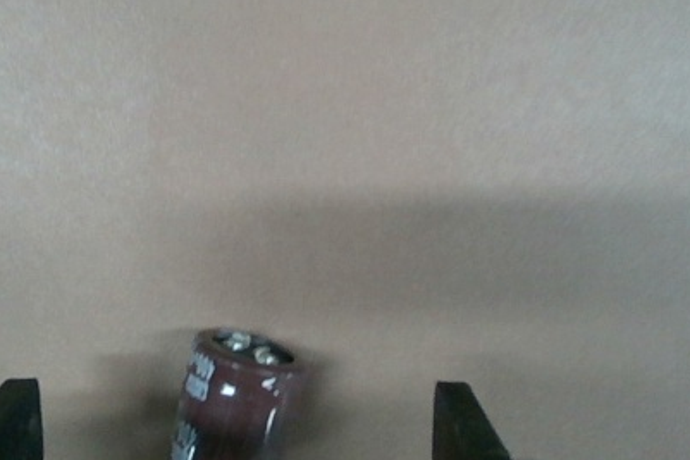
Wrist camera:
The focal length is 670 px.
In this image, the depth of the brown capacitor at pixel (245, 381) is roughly 15.8 cm.
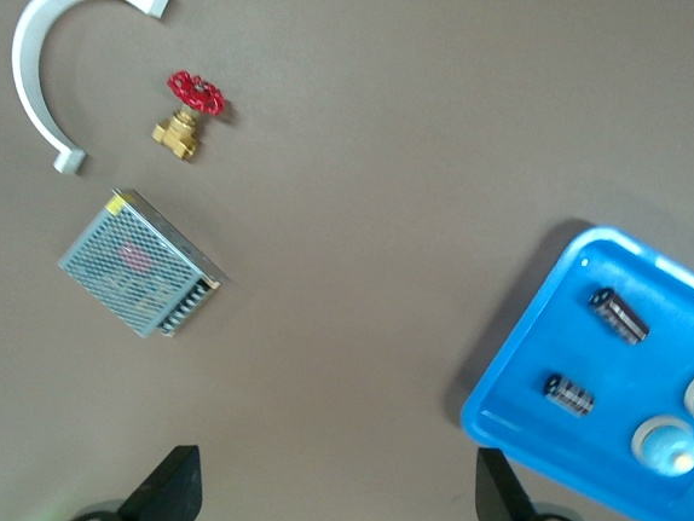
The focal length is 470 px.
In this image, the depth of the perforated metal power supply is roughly 46.6 cm.
